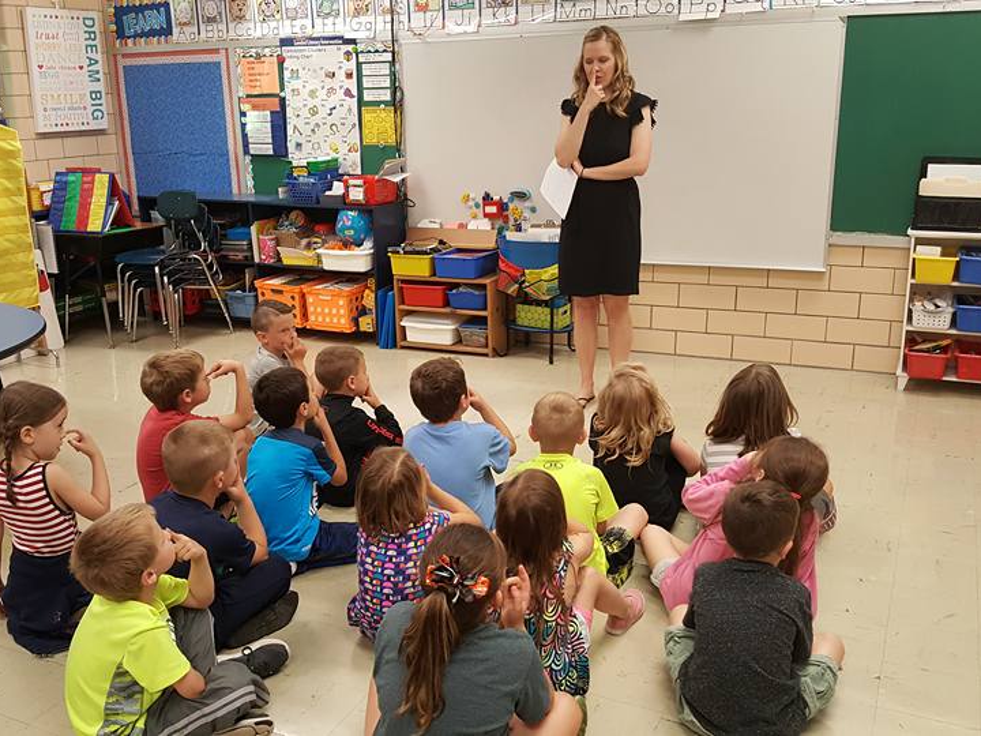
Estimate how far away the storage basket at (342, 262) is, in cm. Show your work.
Edge pixels: (319, 261), (373, 261)
Real span: about 34.2 cm
Span in pixels = 373 - 319 = 54 px
Focal length: about 970 px
Depth = focal length * real span / span in pixels = 970 * 34.2 / 54 = 614.3 cm
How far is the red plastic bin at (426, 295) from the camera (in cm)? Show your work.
Edge pixels: (400, 294), (447, 297)
Real span: about 28.7 cm
Span in pixels = sqrt((447 - 400)^2 + (297 - 294)^2) = 47 px
Depth = focal length * real span / span in pixels = 970 * 28.7 / 47 = 592.3 cm
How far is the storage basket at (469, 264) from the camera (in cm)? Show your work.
Edge pixels: (433, 264), (497, 265)
Real span: about 38.3 cm
Span in pixels = sqrt((497 - 433)^2 + (265 - 264)^2) = 64 px
Depth = focal length * real span / span in pixels = 970 * 38.3 / 64 = 580.5 cm
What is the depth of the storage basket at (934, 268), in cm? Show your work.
Edge pixels: (912, 269), (956, 270)
Real span: about 21.8 cm
Span in pixels = sqrt((956 - 912)^2 + (270 - 269)^2) = 44 px
Depth = focal length * real span / span in pixels = 970 * 21.8 / 44 = 480.6 cm
